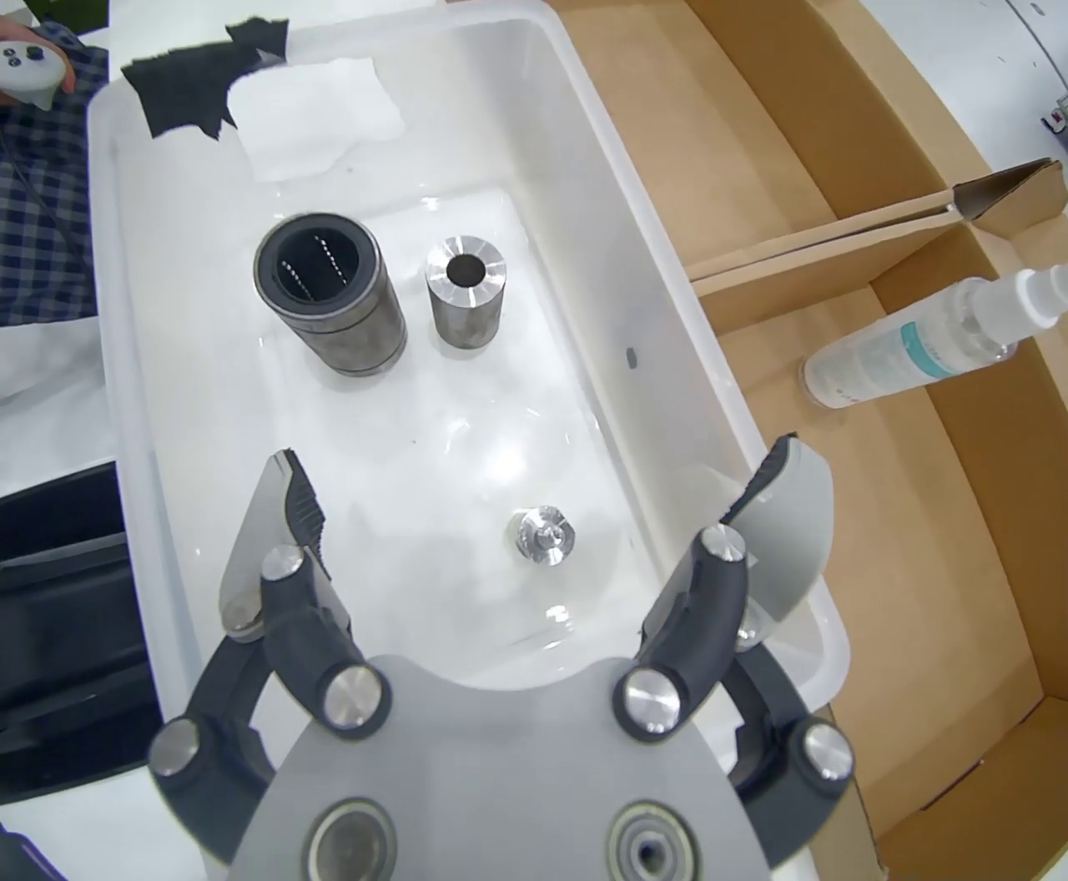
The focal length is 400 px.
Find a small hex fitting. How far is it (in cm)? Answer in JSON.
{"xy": [545, 535], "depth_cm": 20.3}
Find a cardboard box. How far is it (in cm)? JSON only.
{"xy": [919, 517], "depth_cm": 23.4}
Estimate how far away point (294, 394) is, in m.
0.219
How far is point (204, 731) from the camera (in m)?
0.063
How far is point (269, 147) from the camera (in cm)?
18.5
